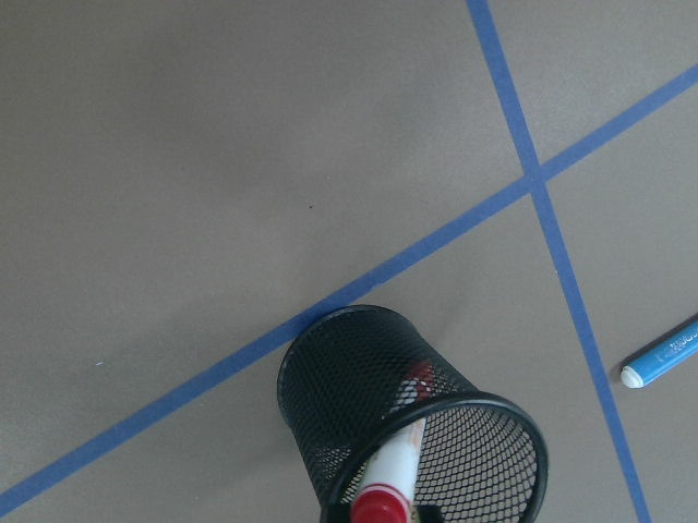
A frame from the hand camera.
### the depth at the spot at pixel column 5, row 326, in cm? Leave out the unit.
20.6

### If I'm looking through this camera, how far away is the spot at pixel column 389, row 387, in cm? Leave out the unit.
19.0

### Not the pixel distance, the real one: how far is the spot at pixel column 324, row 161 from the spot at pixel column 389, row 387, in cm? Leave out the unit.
10.4

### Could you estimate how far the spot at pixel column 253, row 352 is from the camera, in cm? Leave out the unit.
24.4

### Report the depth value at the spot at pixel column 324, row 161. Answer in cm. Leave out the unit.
23.0

